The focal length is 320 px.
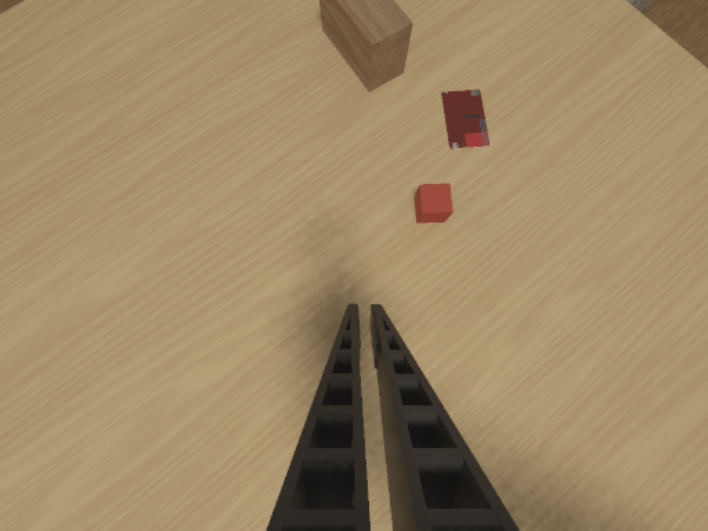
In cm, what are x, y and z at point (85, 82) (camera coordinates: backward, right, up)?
(-44.3, -37.5, 25.5)

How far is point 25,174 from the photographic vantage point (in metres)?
0.416

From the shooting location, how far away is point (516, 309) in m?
0.379

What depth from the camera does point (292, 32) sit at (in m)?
0.459

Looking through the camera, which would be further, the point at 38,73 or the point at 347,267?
the point at 38,73

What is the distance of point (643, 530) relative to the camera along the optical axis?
0.332 metres

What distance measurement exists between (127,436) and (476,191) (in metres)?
0.500

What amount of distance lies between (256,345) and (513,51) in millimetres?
528

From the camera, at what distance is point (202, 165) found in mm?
417

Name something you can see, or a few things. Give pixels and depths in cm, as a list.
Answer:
- card [465, 119]: 42.9 cm
- block [433, 202]: 36.8 cm

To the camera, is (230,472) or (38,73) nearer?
(230,472)

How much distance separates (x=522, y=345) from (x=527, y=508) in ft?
0.552

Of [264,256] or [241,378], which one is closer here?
[241,378]

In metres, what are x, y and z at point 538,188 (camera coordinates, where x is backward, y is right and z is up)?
(-0.409, 0.238, 0.099)

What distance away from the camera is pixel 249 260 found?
39.1 cm

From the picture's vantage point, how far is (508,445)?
34.9 centimetres

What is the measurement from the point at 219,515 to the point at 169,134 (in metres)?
0.461

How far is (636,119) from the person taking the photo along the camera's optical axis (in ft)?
1.407
